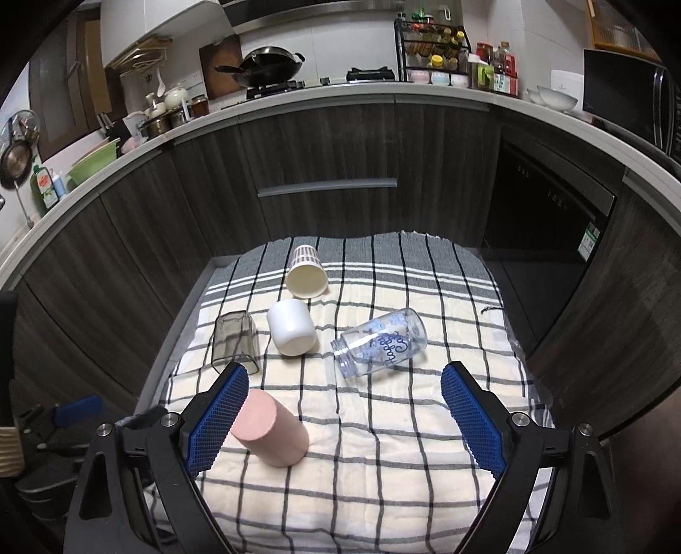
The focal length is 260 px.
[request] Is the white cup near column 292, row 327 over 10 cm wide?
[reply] No.
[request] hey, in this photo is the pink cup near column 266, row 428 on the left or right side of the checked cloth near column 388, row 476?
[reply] left
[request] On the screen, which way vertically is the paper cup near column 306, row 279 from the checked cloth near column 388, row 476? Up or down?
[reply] up
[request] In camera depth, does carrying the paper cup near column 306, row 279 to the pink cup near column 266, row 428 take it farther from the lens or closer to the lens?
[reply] closer
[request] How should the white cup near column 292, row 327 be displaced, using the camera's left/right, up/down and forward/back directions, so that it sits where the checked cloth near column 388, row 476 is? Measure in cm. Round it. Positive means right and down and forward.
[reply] [12, 17, -10]
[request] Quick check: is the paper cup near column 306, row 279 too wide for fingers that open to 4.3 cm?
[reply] Yes.
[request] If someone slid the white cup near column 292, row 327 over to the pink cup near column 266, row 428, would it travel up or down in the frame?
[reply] down
